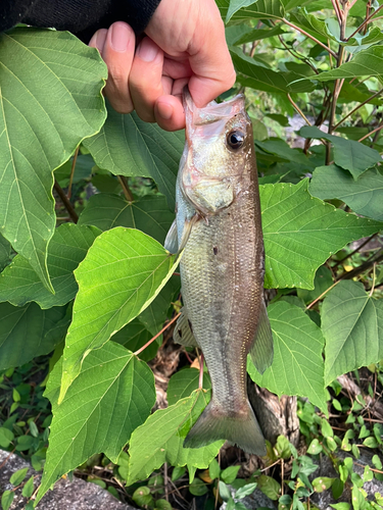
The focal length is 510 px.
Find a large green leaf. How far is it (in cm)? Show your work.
Location: (112, 292)
Edge pixels: (59, 400), (145, 235)
Size in the image = √((145 − 59)² + (400 − 235)²) = 186 px
Real size ≈ 12.5 cm
Depth = focal length × real size ÷ size in the image = 510 × 12.5 ÷ 186 = 34.3 cm
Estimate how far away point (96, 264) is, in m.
0.340
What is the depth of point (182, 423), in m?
0.412
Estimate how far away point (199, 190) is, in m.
0.390
